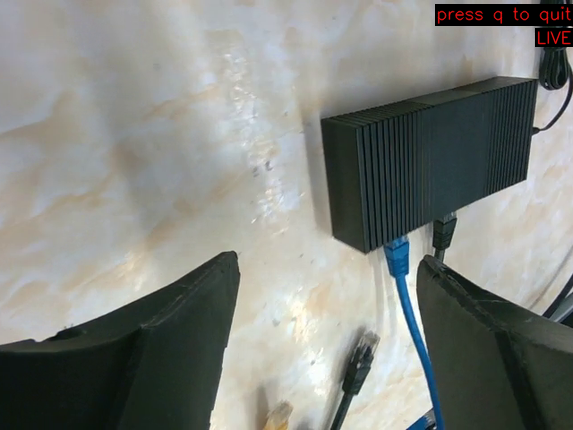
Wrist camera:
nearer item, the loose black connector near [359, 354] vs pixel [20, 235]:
pixel [20, 235]
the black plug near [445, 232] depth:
23.8 centimetres
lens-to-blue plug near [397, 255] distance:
22.0 centimetres
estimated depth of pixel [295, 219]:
20.0 centimetres
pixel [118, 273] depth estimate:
16.7 centimetres
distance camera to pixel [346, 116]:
18.8 centimetres
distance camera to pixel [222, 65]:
16.0 centimetres
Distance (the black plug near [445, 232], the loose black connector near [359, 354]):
9.6 centimetres
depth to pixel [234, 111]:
16.8 centimetres
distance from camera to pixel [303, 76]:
17.7 centimetres
